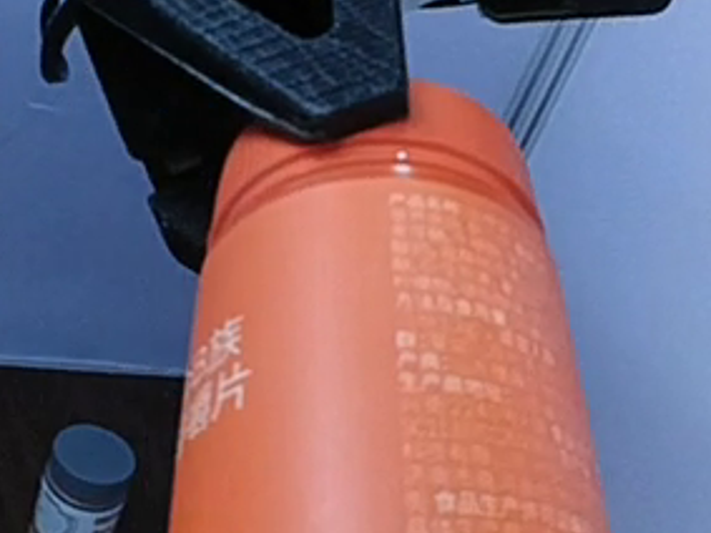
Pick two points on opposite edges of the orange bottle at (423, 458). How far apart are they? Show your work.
Actual size ≈ 4.5 cm
Endpoints: (179, 458), (591, 458)
Size in pixels = 591 - 179 = 412 px
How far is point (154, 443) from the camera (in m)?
0.67
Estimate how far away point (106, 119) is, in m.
0.67
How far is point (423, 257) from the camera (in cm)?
9.7
